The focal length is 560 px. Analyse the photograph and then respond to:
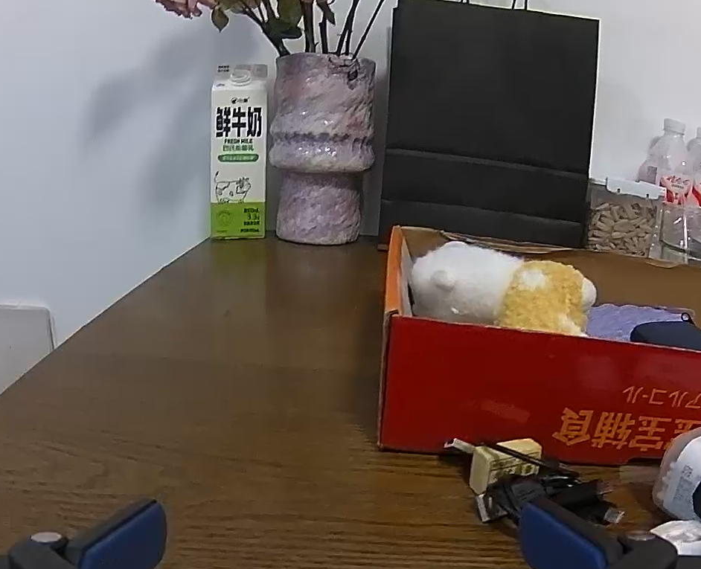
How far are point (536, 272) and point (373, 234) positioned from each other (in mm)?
435

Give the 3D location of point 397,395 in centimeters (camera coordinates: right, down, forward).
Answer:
(2.2, 5.1, 25.4)

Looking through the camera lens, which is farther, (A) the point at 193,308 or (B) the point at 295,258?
(B) the point at 295,258

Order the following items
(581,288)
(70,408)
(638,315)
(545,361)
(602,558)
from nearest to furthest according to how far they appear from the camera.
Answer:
(602,558)
(545,361)
(70,408)
(581,288)
(638,315)

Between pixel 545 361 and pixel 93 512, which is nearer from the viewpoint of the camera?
pixel 93 512

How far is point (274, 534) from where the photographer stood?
20.6cm

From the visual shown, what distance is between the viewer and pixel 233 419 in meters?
0.291

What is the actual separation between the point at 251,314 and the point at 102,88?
564mm

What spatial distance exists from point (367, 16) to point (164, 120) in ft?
1.095

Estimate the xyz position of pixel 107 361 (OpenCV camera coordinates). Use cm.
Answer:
(-16.6, 4.9, 35.2)

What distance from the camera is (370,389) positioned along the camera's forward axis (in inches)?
13.12

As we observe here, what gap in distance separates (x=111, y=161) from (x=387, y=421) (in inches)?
28.57

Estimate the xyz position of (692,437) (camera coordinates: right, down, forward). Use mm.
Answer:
(158, 64, 213)

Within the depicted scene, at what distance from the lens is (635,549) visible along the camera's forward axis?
8.5cm

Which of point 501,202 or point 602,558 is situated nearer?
point 602,558

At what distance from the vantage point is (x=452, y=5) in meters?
0.617

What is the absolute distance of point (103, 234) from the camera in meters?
0.844

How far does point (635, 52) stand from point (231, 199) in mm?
615

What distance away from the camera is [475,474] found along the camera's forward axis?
0.236 metres

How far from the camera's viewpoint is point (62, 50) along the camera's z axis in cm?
76.4

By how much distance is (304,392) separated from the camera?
32.6 centimetres

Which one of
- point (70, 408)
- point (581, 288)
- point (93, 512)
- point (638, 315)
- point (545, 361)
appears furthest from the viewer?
point (638, 315)

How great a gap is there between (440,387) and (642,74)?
2.273 feet
